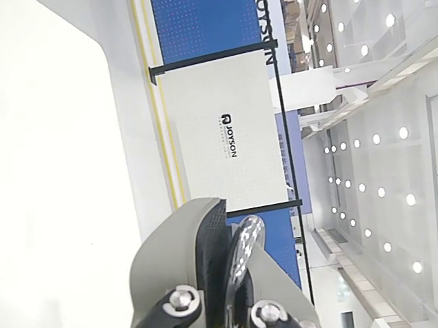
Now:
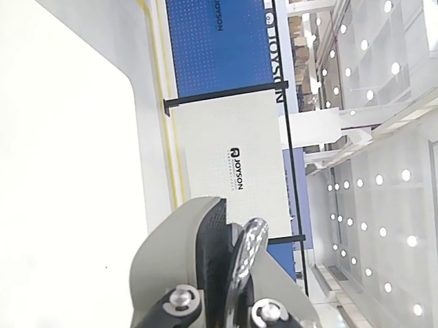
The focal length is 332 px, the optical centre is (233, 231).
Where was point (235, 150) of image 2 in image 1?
[226, 117]
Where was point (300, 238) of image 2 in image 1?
[297, 203]
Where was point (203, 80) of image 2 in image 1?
[188, 44]
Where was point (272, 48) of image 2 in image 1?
[260, 5]
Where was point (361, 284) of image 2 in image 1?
[360, 245]
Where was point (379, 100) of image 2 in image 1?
[373, 56]
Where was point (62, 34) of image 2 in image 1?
[19, 2]
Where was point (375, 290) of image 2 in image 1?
[375, 250]
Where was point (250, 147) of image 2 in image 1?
[241, 112]
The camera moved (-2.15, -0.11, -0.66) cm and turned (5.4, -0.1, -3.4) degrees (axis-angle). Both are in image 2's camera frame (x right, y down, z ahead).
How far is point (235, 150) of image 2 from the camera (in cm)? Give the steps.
Match in image 1: (226, 117)
Lens distortion: small
With the camera's turn undone = (226, 117) rotated by (-5.4, 0.1, 3.4) degrees = (232, 151)
Shift in x = 232 - 235 = -3 px, too small to triangulate
Estimated depth ≈ 303.5 cm
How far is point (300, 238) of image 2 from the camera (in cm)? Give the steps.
Match in image 1: (297, 203)
Lens distortion: small
With the camera's turn undone = (297, 203) rotated by (-5.4, 0.1, 3.4) degrees = (298, 238)
Shift in x = 298 - 300 = -2 px, too small to triangulate
Estimated depth ≈ 308.0 cm
